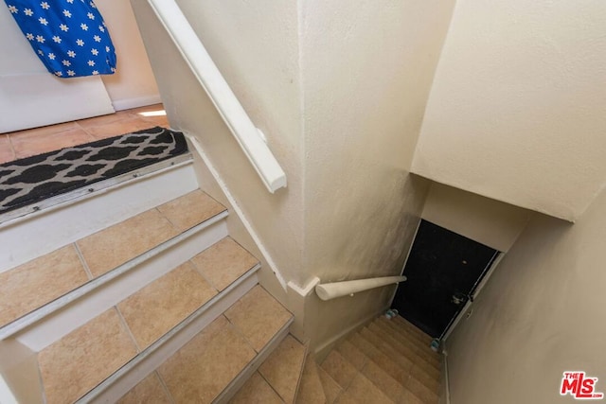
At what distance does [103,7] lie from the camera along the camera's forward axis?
1886mm

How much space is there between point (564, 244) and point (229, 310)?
1.60 meters

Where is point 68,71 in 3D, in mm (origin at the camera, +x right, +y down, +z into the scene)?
(-1703, -950, 1680)

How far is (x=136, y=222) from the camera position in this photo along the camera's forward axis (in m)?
1.09

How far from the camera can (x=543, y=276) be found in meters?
1.10

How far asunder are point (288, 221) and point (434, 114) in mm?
954

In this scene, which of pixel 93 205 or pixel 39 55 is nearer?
pixel 93 205

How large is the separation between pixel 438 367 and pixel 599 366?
6.34 feet

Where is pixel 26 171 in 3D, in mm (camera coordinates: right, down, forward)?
(-1276, -140, 1068)

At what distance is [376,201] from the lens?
1.23m

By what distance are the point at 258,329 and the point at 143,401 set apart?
18.3 inches

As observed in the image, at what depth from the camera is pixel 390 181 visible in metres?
1.27

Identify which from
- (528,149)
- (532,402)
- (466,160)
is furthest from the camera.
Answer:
(466,160)

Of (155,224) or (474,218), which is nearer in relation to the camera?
(155,224)

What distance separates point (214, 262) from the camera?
1160 millimetres

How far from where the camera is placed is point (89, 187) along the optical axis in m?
0.93

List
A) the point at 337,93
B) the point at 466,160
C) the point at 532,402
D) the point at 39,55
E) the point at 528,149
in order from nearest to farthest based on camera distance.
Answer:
the point at 337,93 → the point at 532,402 → the point at 528,149 → the point at 466,160 → the point at 39,55

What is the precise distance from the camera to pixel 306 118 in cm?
60

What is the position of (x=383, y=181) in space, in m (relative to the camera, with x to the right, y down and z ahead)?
(0.41, -0.11, 1.18)

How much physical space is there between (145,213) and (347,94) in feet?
3.60

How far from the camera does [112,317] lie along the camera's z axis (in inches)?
35.9

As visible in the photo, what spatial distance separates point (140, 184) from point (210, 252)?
18.3 inches

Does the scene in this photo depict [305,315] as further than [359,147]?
Yes
